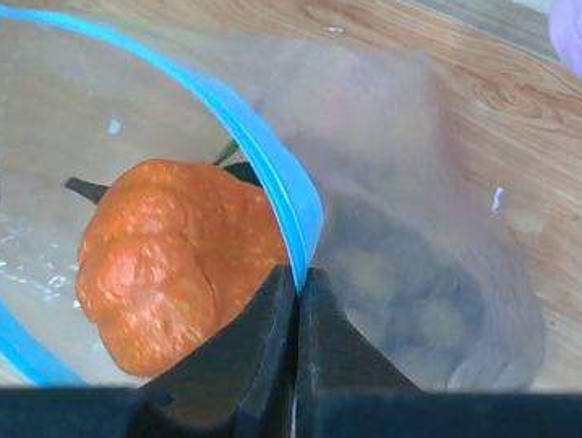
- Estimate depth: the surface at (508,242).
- 38 cm
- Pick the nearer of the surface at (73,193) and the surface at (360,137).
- The surface at (73,193)
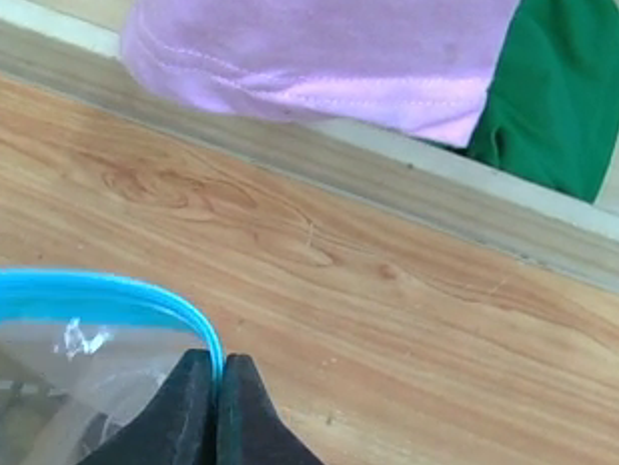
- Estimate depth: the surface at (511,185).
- 41 cm
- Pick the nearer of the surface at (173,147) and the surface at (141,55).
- The surface at (141,55)
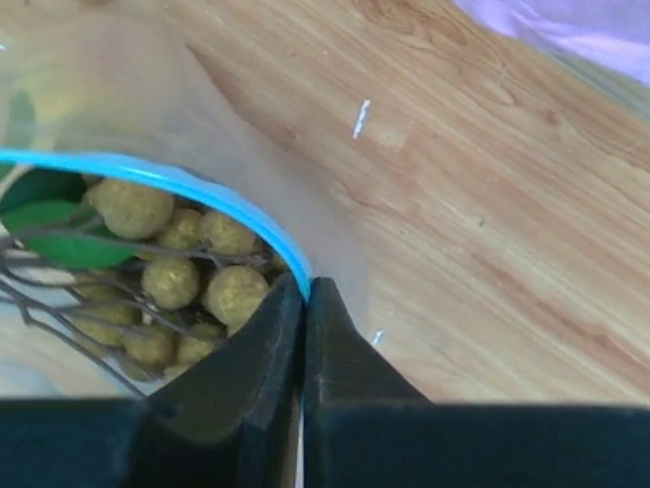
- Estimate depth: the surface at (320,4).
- 40 cm
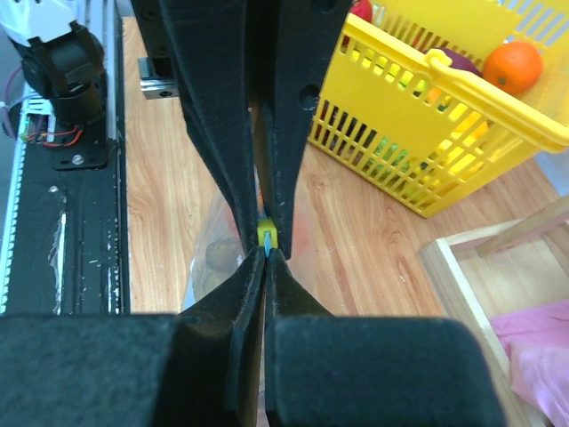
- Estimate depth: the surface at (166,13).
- 9 cm
